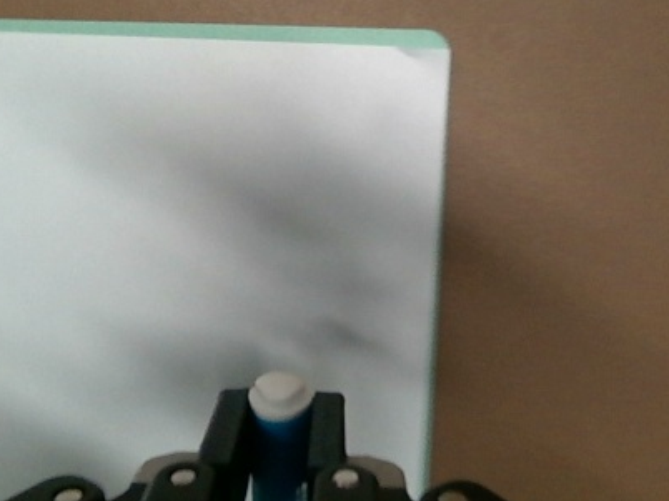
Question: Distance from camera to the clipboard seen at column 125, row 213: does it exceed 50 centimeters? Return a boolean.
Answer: False

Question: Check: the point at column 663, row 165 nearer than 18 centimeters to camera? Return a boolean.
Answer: False

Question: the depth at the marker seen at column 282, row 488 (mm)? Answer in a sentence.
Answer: From the viewpoint of this photo, the marker seen at column 282, row 488 is 156 millimeters away.

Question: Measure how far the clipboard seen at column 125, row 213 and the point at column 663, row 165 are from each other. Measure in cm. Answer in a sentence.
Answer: The estimated distance from the point at column 663, row 165 to the clipboard seen at column 125, row 213 is 20.6 centimeters.

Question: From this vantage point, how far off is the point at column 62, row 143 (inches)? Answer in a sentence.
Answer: Measured from the camera, the point at column 62, row 143 is 9.4 inches away.

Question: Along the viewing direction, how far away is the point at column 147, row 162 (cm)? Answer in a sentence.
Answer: Relative to the camera, the point at column 147, row 162 sits at a depth of 24.1 centimeters.

